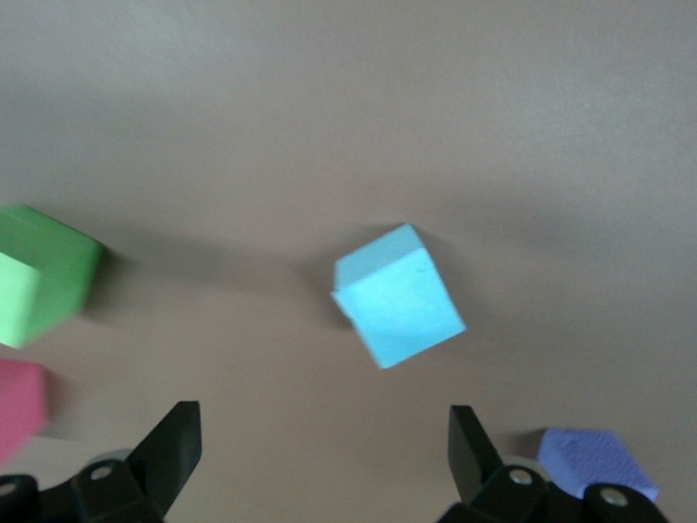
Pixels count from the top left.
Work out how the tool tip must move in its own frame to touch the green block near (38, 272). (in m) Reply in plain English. Approximately 0.176 m left, 0.051 m up and 0.089 m forward.
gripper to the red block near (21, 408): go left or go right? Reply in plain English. Confirmed: left.
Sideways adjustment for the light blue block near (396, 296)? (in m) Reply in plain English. My estimate is 0.037 m right.
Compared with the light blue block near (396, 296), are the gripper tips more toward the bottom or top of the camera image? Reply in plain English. The gripper tips are nearer the bottom of the camera image than the light blue block near (396, 296).
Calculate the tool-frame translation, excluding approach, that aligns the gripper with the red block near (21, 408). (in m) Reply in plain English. Aligning the claw with the red block near (21, 408) in the end effector's frame takes 0.243 m left and 0.060 m down.
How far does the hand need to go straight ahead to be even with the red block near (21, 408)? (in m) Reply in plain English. 0.151 m in the pointing direction.
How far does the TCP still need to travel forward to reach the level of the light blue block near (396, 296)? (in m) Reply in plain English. Approx. 0.091 m.
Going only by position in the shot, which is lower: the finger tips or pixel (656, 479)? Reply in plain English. In the shot, pixel (656, 479) appears lower than the finger tips.
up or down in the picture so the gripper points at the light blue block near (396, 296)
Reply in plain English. Up, in the image.
